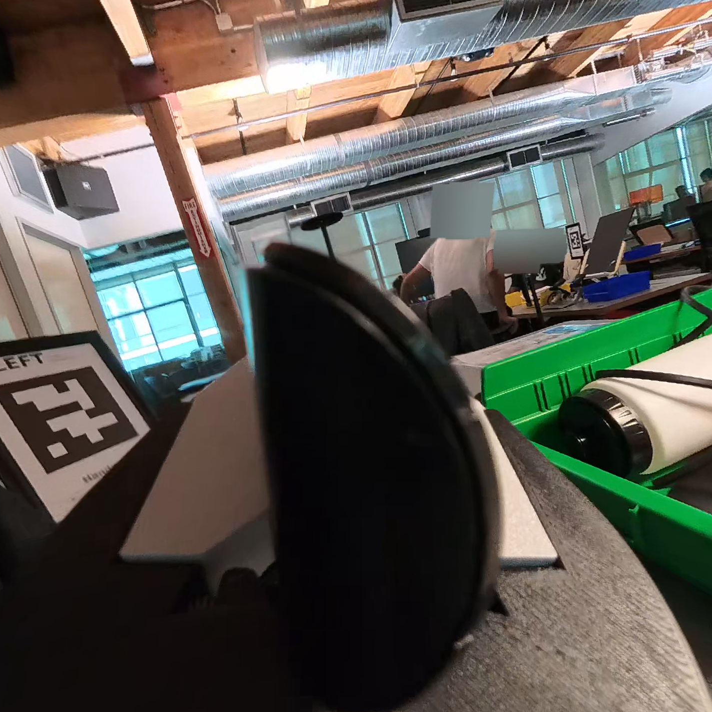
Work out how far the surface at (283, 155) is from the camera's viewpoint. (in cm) 452.6
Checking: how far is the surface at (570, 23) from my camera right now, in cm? 304.3
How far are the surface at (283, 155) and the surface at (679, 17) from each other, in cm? 455.5
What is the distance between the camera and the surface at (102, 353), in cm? 71.3
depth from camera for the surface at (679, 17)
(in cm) 457.9
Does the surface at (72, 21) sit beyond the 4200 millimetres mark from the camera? nope
